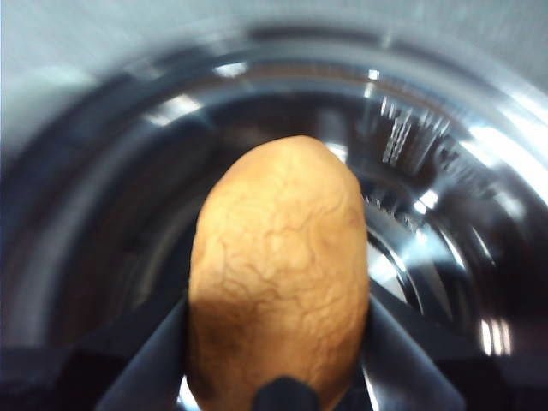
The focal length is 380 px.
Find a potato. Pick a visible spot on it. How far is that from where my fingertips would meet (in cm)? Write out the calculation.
Where the fingertips would meet: at (280, 278), depth ≈ 13.4 cm
Potato: at (278, 291), depth ≈ 8.6 cm
Ahead = object depth − fingertip depth = 8.6 − 13.4 = -4.8 cm
Right of the fingertips ≈ 0.0 cm
Down from the fingertips ≈ -0.6 cm
Total distance = √(ahead² + right² + down²) = √((-4.8)² + 0.0² + (-0.6)²) = 4.8 cm
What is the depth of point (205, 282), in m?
0.092
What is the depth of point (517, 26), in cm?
29.2
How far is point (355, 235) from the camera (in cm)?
10.1
